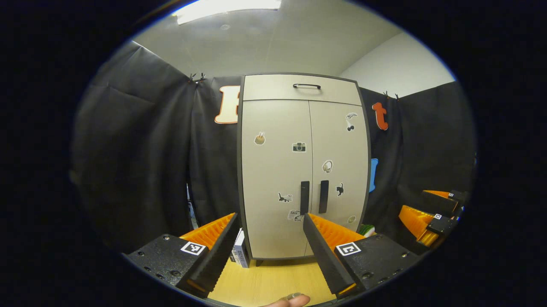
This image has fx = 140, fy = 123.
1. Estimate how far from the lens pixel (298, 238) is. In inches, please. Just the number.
17.3
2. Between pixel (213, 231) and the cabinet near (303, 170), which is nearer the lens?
pixel (213, 231)
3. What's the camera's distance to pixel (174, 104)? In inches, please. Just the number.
22.9
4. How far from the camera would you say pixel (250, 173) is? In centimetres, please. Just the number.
44.4
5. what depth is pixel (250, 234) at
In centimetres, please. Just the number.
44.5
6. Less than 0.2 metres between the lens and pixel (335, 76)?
No
